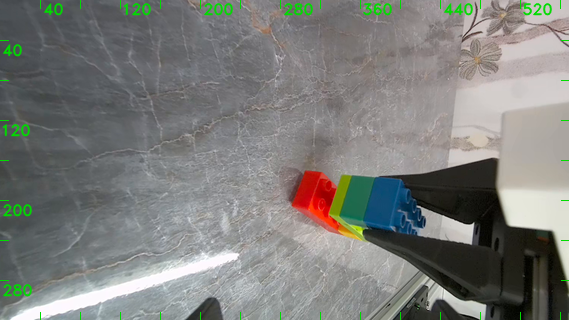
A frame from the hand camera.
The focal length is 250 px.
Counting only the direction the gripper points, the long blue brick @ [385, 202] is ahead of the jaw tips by 3.3 inches.
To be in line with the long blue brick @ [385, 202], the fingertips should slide 1.7 inches to the right.
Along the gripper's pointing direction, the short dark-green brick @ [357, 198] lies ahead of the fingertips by 3.8 inches.
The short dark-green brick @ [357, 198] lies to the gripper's right.
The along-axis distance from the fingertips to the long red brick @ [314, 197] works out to 4.5 inches.
